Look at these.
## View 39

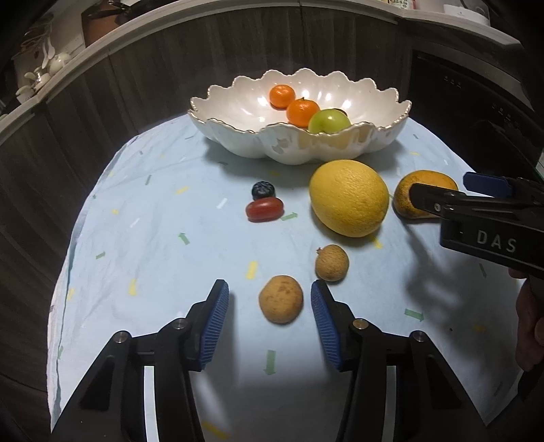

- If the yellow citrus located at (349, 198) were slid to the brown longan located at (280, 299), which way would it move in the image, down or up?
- Down.
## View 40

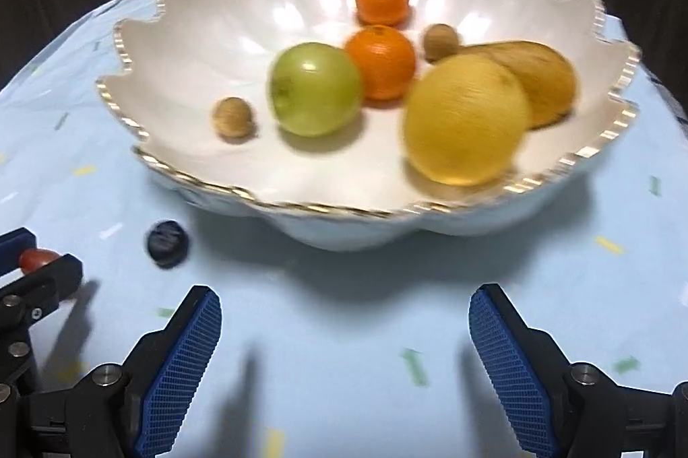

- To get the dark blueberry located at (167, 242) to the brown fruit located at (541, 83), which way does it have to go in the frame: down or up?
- Up.
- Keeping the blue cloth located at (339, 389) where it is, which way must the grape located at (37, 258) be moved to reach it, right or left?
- Right.
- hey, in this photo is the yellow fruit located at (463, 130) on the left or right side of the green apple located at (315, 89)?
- Right.
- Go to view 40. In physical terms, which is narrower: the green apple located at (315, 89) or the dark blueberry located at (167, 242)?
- The dark blueberry.
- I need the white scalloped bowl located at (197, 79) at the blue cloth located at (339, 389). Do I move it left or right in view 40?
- Right.
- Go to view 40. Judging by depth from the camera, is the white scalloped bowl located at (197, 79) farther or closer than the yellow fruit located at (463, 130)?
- Farther.
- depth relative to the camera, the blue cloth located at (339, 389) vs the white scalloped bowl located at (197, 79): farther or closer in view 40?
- Closer.
